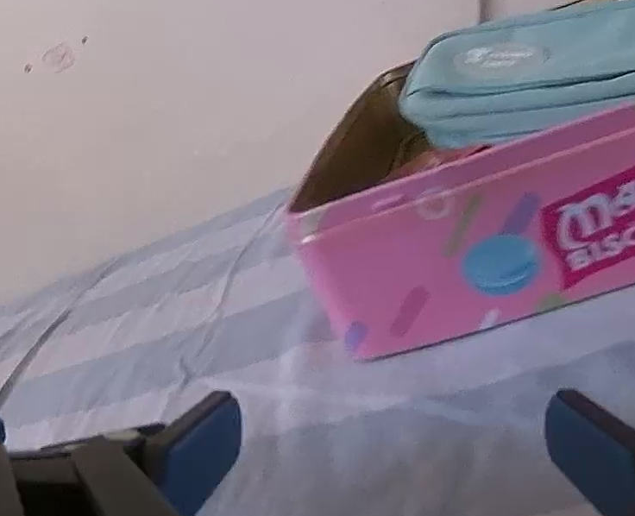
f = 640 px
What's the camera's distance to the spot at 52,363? Roughly 461 mm.
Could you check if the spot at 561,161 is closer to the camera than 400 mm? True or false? True.
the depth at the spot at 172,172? Roughly 636 mm.
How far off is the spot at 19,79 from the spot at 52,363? Roughly 335 mm.
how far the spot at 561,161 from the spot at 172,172 Roughly 486 mm.
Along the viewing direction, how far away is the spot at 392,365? Roughly 263 mm.
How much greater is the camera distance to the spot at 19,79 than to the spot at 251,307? Roughly 243 mm.
